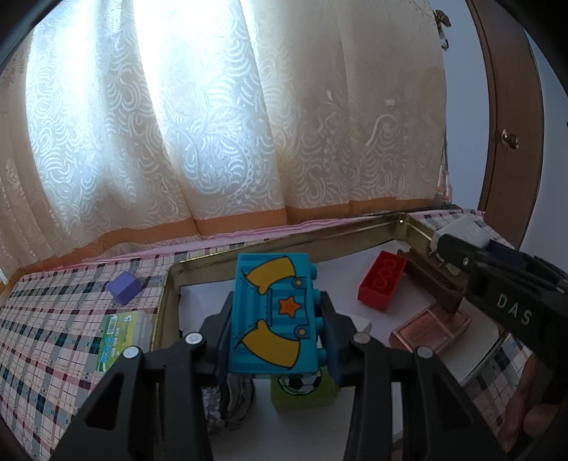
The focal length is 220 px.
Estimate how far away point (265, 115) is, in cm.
23.9
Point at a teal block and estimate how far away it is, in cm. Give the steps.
Pixel: (273, 315)
Opposite edges: (230, 315), (315, 314)
Apparent size = √((315 − 230)² + (315 − 314)²) = 85 px
Actual size ≈ 3.8 cm
Distance from the camera = focal length × actual size ÷ apparent size = 220 × 3.8 ÷ 85 = 9.8 cm
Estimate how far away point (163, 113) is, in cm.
21.9
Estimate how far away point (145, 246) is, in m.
0.324
